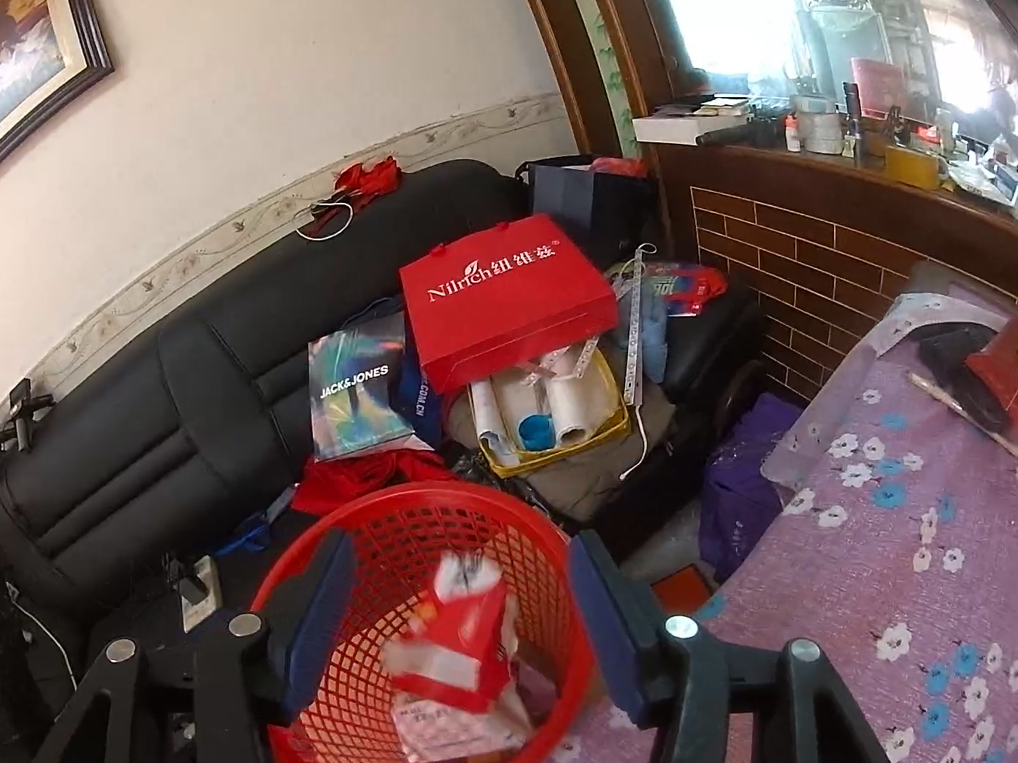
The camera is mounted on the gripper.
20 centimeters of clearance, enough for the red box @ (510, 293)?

No.

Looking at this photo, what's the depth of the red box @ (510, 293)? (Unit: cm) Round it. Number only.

77

